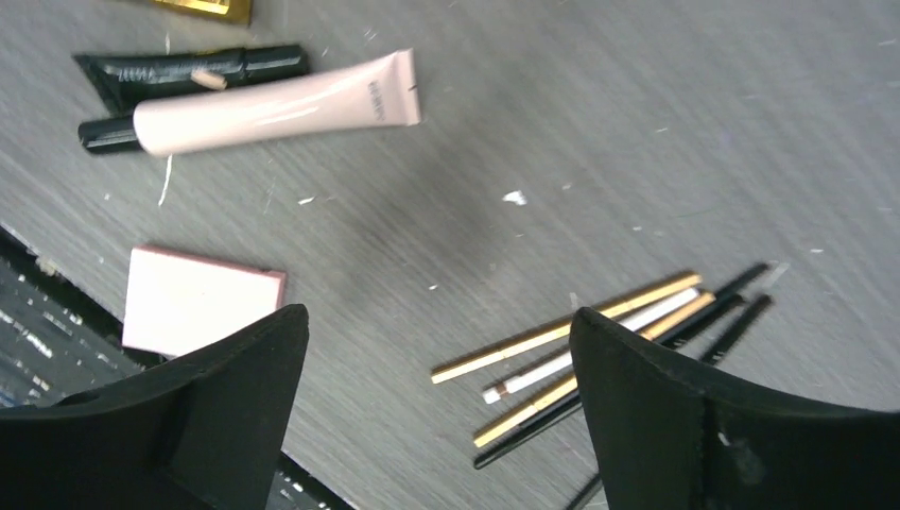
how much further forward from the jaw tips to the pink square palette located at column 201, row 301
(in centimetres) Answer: 5.0 centimetres in the pointing direction.
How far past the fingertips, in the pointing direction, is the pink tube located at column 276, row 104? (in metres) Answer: 0.102 metres.
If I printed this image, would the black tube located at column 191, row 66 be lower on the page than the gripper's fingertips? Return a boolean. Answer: False.
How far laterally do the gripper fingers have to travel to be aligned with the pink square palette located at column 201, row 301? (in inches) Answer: Just about 4.7 inches to the left.
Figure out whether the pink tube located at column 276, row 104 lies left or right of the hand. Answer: Left for the pink tube located at column 276, row 104.
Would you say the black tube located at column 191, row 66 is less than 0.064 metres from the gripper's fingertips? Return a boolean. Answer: false
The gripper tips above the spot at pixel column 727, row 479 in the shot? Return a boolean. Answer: True.
